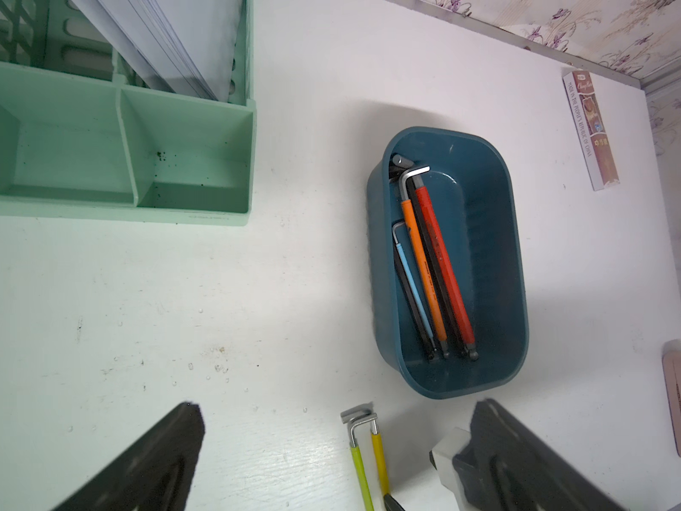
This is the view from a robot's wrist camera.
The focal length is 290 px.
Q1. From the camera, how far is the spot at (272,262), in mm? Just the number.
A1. 288

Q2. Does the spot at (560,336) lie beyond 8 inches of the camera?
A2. yes

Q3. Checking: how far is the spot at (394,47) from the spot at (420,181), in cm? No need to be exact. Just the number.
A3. 18

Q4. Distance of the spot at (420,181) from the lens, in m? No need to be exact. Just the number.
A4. 0.34

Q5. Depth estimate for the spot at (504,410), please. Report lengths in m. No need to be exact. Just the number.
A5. 0.09

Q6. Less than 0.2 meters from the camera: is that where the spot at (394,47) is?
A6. no

